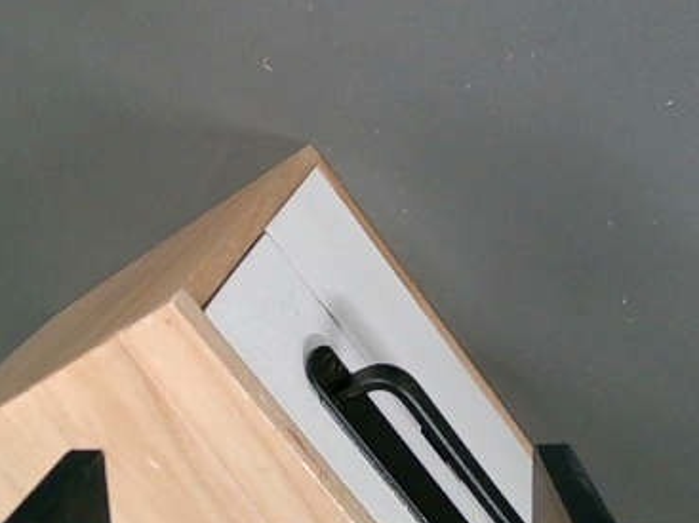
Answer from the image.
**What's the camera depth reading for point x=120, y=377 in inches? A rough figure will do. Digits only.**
12

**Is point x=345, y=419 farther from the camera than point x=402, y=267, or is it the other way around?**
point x=402, y=267

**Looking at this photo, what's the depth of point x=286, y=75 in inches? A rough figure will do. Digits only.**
18

